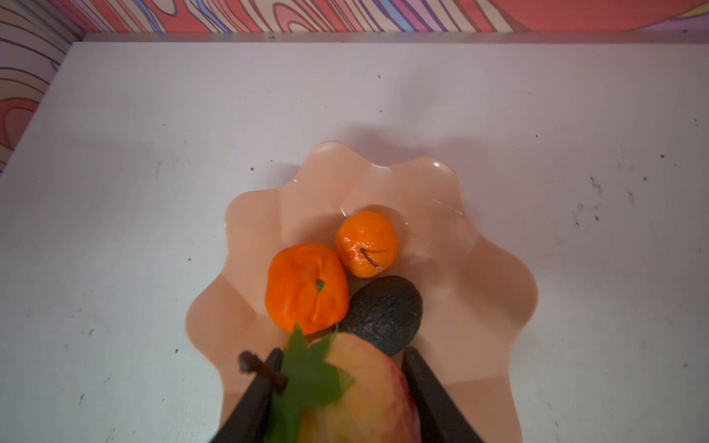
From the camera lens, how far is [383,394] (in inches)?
2.60

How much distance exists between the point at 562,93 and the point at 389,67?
188mm

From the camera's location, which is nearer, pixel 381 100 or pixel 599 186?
pixel 599 186

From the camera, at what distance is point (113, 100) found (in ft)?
1.33

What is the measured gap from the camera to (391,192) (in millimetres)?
225

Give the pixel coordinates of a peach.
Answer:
(361, 395)

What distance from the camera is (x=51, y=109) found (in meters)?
0.43

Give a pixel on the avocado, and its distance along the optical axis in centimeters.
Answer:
[383, 312], 18.2 centimeters

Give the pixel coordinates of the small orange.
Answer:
[366,243]

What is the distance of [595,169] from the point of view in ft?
0.77

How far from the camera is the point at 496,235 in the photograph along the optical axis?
23.7cm

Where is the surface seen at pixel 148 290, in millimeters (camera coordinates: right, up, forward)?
(-232, -79, 298)

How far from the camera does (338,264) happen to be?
0.20 meters

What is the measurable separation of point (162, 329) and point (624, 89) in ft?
1.78

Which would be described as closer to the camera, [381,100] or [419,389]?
[419,389]

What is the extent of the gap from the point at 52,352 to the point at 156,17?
0.49 meters

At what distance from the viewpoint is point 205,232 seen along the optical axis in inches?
11.96

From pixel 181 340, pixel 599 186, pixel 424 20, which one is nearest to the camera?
pixel 599 186

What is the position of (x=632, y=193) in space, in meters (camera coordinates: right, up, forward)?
(0.262, 0.023, 0.224)

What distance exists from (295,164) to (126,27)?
46.7cm
